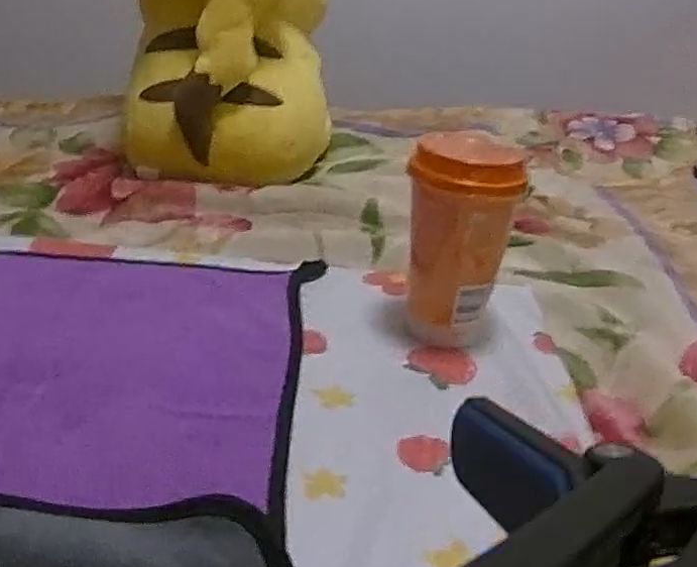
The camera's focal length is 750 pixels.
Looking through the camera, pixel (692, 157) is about 97.4 cm away.
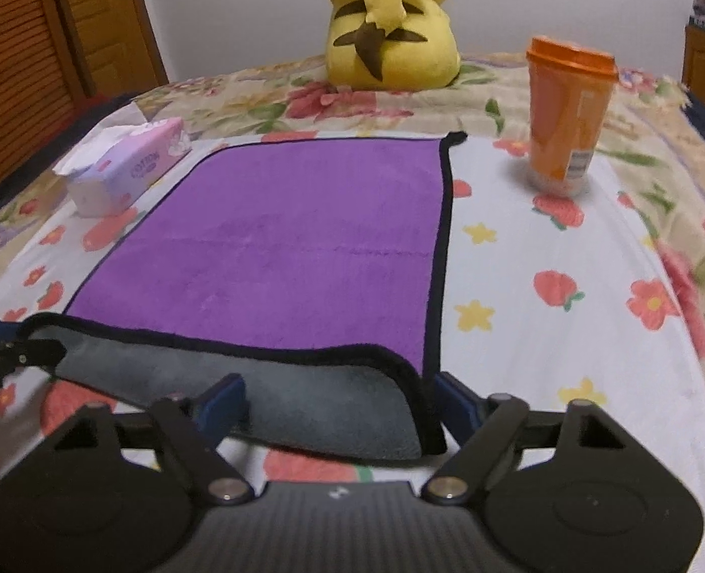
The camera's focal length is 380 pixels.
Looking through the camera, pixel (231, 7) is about 129.7 cm away.
